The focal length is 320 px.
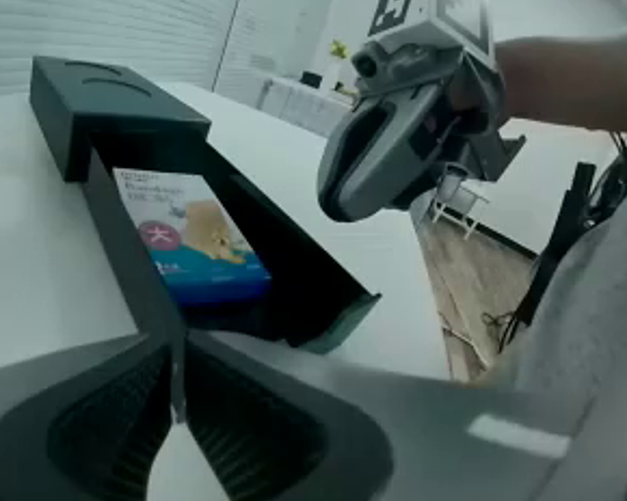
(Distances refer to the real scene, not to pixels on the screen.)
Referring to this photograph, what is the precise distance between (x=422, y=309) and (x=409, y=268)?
0.071m

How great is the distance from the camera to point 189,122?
28.9cm

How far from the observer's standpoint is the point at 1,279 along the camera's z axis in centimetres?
13.4

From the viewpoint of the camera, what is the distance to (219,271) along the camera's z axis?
20.4 cm

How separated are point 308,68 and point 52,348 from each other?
10.121ft

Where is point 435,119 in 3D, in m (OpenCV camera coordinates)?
(0.084, -0.080, 0.214)

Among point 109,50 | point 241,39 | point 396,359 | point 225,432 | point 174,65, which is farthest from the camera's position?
point 241,39

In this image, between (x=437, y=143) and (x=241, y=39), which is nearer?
(x=437, y=143)

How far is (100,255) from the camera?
0.635 ft

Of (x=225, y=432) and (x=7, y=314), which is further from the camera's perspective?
(x=7, y=314)

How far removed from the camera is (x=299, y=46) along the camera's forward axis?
79.73 inches

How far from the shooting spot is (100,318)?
16.2 cm

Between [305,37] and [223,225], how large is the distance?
237.2cm

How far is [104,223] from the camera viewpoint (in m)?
0.192

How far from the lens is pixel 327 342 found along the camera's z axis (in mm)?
224

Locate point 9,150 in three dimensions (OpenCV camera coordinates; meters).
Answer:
(-0.287, -0.088, 0.211)

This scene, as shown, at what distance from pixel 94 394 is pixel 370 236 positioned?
39.5cm

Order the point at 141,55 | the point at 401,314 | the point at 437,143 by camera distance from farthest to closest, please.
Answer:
1. the point at 141,55
2. the point at 401,314
3. the point at 437,143

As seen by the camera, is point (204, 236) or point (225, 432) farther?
point (204, 236)

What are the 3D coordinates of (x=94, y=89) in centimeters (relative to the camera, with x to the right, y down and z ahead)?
(-21.5, -16.3, 25.1)

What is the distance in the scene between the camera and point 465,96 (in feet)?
0.710

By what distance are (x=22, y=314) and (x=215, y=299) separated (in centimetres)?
11.6

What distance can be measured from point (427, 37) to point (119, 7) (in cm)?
58.9
